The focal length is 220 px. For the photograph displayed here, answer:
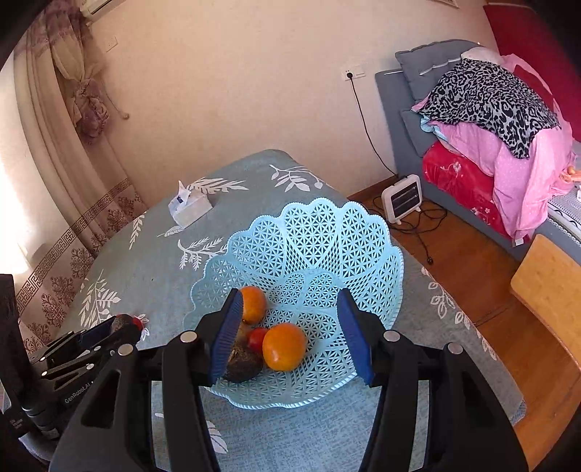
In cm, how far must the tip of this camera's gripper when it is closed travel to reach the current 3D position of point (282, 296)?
11.7

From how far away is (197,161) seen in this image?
1178mm

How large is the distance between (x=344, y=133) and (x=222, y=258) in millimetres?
1347

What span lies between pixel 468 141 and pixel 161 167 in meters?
1.722

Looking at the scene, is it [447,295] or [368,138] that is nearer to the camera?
[447,295]

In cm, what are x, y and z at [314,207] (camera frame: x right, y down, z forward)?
(3.0, -3.6, 25.1)

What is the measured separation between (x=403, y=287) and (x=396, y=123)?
146.3cm

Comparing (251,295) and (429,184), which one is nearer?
(251,295)

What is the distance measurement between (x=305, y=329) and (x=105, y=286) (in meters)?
0.555

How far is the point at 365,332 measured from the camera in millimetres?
80

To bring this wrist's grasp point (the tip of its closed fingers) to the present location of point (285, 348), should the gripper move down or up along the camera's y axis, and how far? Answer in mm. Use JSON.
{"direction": "down", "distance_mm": 50}

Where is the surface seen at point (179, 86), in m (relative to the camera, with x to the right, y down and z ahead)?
(-0.607, -0.846, 0.927)

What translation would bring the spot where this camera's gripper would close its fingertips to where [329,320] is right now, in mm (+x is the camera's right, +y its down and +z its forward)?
(38, 41, 68)

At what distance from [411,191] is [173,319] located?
1.400 m

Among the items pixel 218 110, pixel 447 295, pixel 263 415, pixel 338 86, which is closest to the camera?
pixel 263 415

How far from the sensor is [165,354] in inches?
2.50

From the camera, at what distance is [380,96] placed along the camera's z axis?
1.215 m

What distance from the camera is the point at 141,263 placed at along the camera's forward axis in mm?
448

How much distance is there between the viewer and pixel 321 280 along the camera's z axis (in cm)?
23.5

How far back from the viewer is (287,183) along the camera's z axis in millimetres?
453

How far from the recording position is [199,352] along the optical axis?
0.071 meters

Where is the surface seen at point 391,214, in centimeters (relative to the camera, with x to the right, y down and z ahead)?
(63.9, -15.0, 127.0)

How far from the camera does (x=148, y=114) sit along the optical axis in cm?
95.1

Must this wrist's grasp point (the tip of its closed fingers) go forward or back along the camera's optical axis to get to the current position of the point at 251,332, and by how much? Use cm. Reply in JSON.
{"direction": "forward", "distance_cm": 6.7}

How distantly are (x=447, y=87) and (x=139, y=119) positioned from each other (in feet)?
6.046

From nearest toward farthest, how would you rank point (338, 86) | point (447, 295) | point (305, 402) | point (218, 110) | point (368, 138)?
point (305, 402), point (447, 295), point (218, 110), point (338, 86), point (368, 138)

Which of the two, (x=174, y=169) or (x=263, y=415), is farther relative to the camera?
(x=174, y=169)
